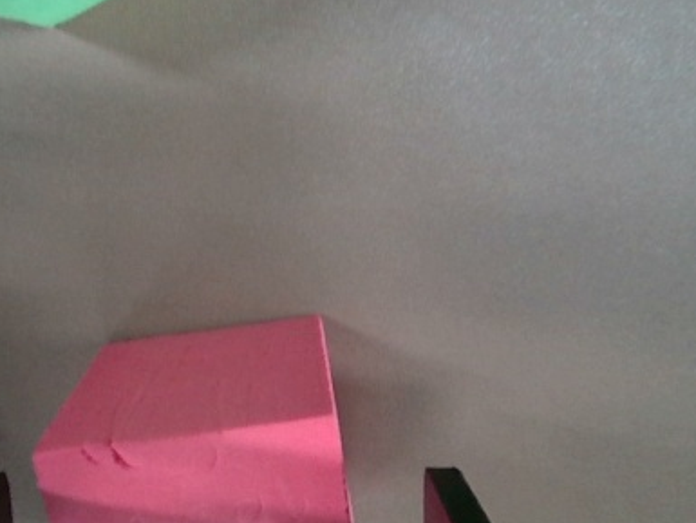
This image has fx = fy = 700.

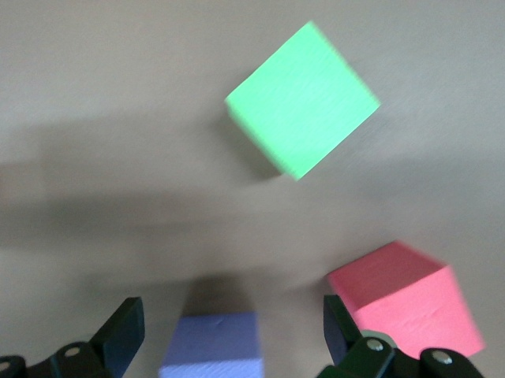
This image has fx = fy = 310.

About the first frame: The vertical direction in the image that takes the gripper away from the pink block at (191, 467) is down.
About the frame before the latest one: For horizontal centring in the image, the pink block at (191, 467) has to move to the right.
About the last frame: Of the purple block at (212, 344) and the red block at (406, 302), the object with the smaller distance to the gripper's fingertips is the purple block.
